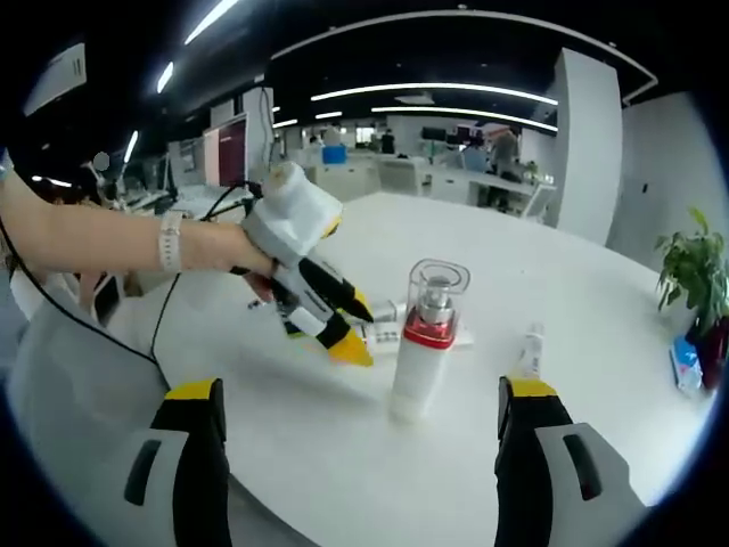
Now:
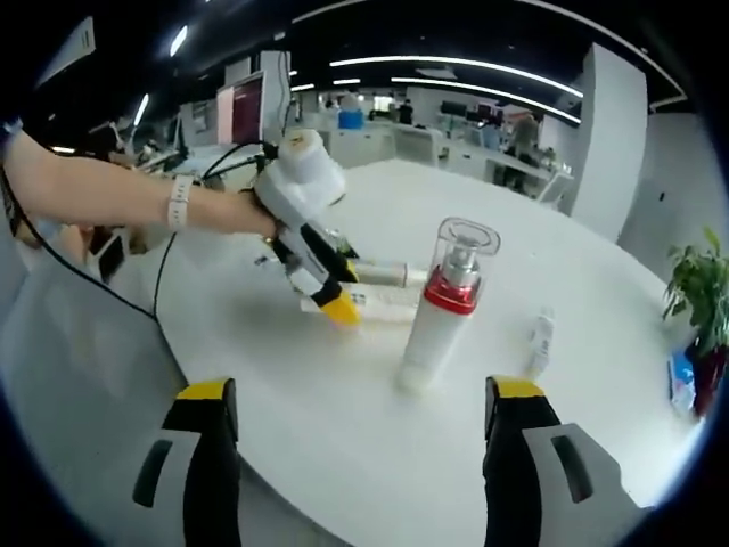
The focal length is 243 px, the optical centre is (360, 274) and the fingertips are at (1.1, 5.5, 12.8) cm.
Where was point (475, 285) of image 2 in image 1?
[450, 321]
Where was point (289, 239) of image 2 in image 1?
[285, 278]
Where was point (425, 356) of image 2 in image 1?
[413, 387]
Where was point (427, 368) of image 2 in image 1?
[417, 399]
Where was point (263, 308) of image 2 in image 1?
[259, 349]
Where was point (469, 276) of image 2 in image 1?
[444, 313]
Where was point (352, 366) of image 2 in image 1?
[347, 400]
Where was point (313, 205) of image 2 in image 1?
[306, 241]
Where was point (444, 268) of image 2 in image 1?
[420, 308]
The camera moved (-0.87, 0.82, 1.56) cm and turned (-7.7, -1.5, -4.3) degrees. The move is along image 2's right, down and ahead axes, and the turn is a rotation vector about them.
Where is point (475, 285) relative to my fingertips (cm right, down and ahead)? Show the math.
Same point in image 1: (450, 321)
Lens distortion: too large to triangulate
Depth ~ 14.5 cm
Right of the camera ~ 7.5 cm
Down from the camera ~ 0.7 cm
Offset = (right, down, depth) - fingertips = (7.5, 0.7, 14.5) - (1.1, 5.5, 12.8) = (6.4, -4.8, 1.7) cm
Is that point where the fingertips would close? no
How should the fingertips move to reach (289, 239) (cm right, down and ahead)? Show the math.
Same point in image 1: (285, 278)
Lens distortion: small
With the camera's turn undone = (285, 278) rotated by (7.7, 1.5, 4.3) degrees = (292, 240)
Parallax in x = 292 - 289 = 3 px, too small to triangulate
Depth ~ 21.2 cm
Right of the camera ~ -6.4 cm
Down from the camera ~ -3.2 cm
Offset = (right, down, depth) - fingertips = (-6.4, -3.2, 21.2) - (1.1, 5.5, 12.8) = (-7.5, -8.7, 8.4) cm
Is that point where the fingertips would close? no
